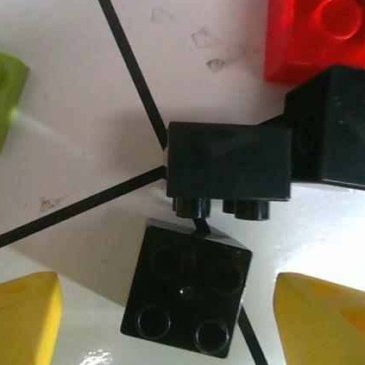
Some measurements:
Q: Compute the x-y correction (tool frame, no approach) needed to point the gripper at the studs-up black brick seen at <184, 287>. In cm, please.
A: right 0.5 / up 0.2
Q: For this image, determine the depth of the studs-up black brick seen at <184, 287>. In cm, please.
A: 9.2
